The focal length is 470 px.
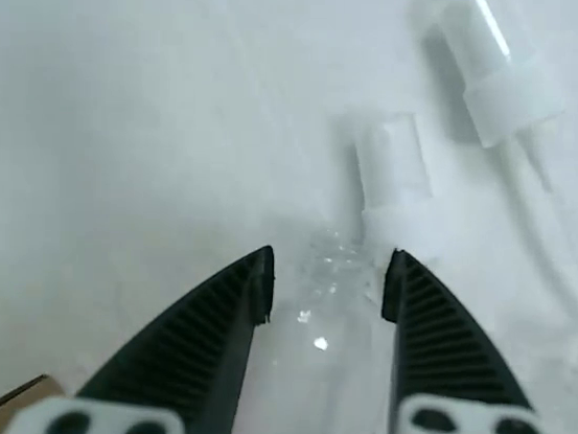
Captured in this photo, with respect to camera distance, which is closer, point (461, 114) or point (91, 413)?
point (91, 413)

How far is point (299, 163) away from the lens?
17.6 cm

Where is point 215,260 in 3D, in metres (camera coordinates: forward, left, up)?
(0.184, 0.028, -0.017)

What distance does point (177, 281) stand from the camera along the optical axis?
0.187 meters

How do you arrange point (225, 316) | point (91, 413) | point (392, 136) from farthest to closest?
point (392, 136) → point (225, 316) → point (91, 413)

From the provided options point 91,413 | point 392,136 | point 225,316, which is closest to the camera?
point 91,413

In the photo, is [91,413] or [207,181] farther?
[207,181]

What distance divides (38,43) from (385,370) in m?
0.185

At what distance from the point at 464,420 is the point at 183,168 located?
13.8cm

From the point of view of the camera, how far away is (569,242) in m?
0.157

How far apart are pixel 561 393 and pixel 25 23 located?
244mm

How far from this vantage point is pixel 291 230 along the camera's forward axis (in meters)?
0.177

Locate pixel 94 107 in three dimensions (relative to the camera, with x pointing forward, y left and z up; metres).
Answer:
(0.189, 0.078, 0.044)

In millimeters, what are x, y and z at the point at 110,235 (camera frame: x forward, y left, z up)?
(192, 72, -8)

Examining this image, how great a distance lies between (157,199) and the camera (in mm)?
187

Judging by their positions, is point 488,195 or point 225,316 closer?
point 225,316

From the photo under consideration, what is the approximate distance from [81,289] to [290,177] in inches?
3.87

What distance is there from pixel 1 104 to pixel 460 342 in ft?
0.649

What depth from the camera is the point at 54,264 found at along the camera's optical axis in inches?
7.77

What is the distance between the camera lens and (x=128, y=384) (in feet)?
0.286

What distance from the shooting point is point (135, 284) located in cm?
19.1

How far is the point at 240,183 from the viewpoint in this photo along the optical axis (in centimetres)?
18.0

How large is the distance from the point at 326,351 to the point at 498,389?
0.291 feet
